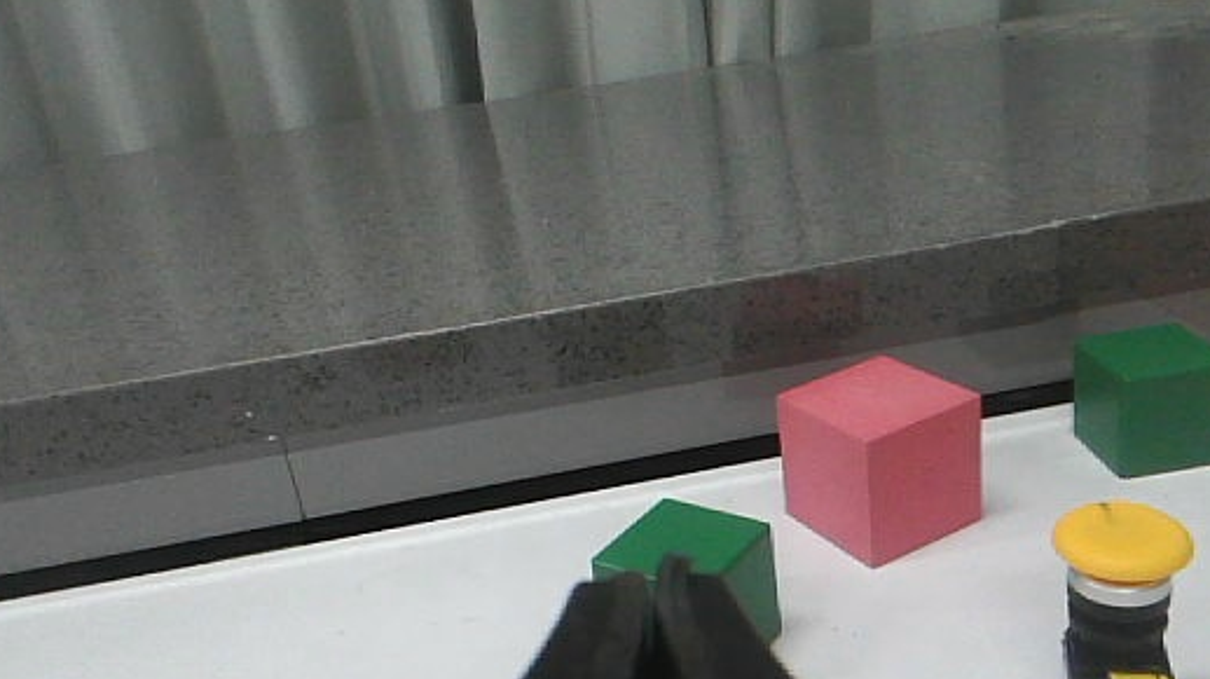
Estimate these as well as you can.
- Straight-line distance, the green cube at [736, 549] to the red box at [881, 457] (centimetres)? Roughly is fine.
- The 3D distance between the green cube at [736, 549] and the red box at [881, 457] comes to 8 centimetres.
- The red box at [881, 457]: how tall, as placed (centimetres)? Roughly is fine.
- The red box at [881, 457] rises 6 centimetres from the work surface.
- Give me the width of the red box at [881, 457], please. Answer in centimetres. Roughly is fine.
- The span of the red box at [881, 457] from edge to edge is 8 centimetres.
